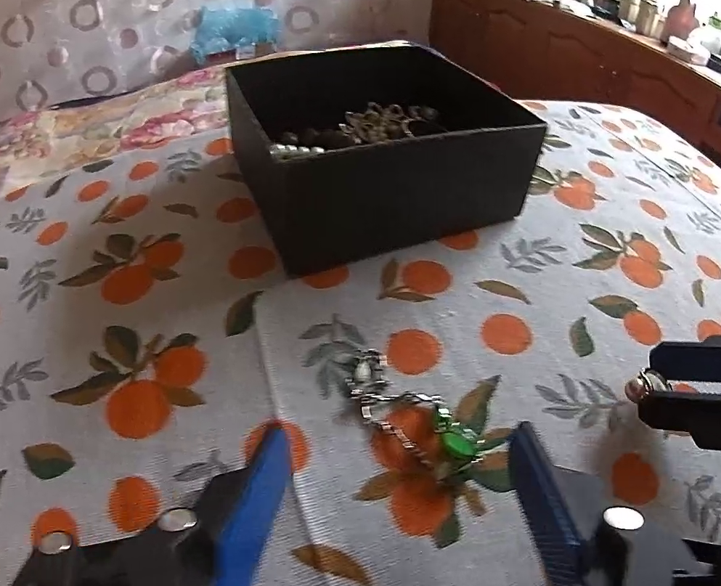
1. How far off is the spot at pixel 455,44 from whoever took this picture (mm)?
1862 millimetres
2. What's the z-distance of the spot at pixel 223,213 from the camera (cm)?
22 centimetres
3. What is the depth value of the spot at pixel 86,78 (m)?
1.51 metres
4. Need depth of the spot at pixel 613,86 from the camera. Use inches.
47 inches
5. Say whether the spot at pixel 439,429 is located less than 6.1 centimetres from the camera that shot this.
no
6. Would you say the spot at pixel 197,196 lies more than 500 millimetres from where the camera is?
no
